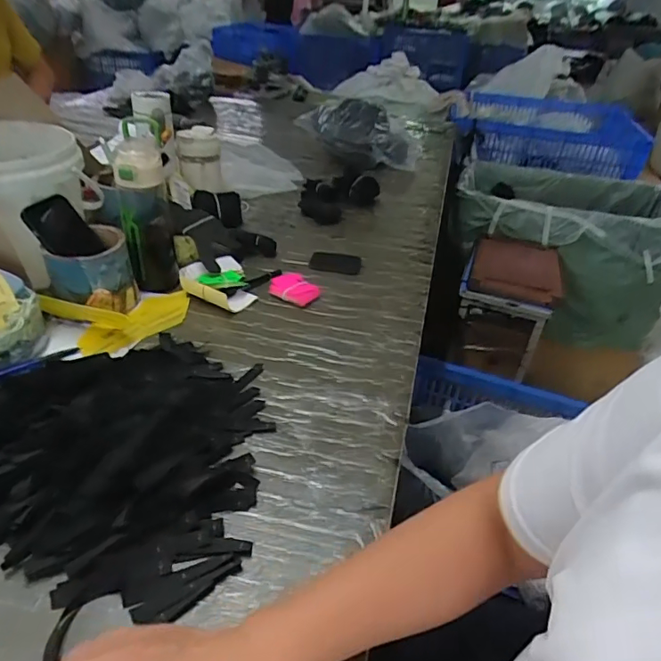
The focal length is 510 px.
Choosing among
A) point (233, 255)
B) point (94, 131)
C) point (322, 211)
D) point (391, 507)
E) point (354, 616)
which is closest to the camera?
point (354, 616)

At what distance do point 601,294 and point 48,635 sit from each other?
1.540 m

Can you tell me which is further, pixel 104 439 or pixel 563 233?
pixel 563 233

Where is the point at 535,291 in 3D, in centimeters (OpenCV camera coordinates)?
(53.1, -10.0, 130.9)

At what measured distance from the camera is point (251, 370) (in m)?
0.649

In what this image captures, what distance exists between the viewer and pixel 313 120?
4.339 feet

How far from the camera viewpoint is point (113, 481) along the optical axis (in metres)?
0.475

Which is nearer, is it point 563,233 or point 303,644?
point 303,644

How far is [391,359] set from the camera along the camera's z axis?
2.234 ft

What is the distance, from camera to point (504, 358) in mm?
1394

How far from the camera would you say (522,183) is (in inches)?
70.85

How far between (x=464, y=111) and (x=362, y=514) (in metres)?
1.902

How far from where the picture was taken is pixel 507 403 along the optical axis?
3.123 ft

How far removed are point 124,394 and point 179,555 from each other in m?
0.201

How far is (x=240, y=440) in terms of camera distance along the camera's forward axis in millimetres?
548

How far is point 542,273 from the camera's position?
1.402 m

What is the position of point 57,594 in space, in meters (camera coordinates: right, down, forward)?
(-0.217, 0.209, 0.401)

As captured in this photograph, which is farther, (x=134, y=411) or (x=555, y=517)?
(x=134, y=411)

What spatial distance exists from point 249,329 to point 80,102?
1250 millimetres

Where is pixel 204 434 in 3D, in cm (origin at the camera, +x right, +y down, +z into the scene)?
(-13.4, 11.0, 53.7)

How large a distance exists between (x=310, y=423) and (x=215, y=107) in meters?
1.410

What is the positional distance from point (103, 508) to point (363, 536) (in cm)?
23.5

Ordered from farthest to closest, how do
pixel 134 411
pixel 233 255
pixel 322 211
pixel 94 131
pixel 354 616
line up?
pixel 94 131 > pixel 322 211 > pixel 233 255 > pixel 134 411 > pixel 354 616
